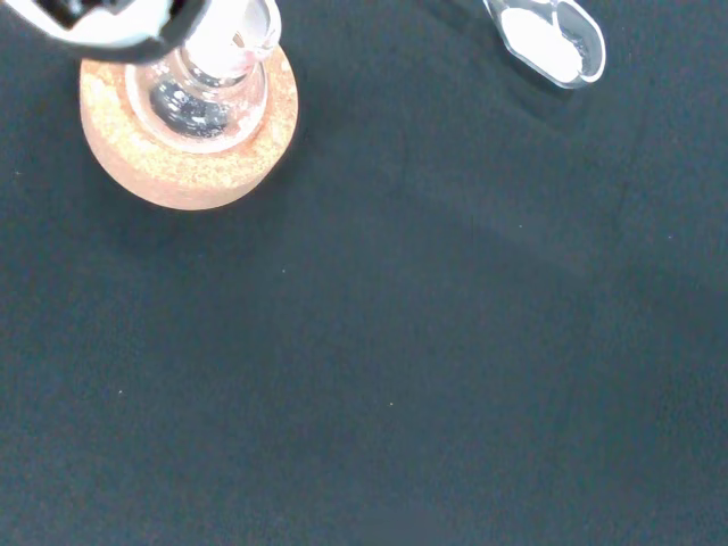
### What distance separates the spot at pixel (600, 271) from the camera?
About 0.356 meters

### The scoop located at (548, 42) to the spot at pixel (372, 184), how far?
About 0.127 meters

### Judging from the image, how far is the spot at pixel (67, 149) from the spot at pixel (640, 182)?
About 0.283 meters

### Find the distance between the spot at pixel (73, 83) and the spot at pixel (600, 271).
About 0.257 meters

